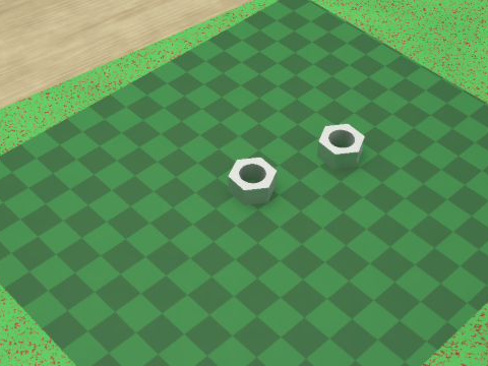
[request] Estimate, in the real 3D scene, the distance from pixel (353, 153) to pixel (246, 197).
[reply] 11.1 cm
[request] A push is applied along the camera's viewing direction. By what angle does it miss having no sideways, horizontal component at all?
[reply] 44°
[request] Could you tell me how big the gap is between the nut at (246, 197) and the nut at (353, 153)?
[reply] 5.6 cm
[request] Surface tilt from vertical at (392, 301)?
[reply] 90°
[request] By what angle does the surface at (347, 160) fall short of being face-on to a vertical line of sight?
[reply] 90°
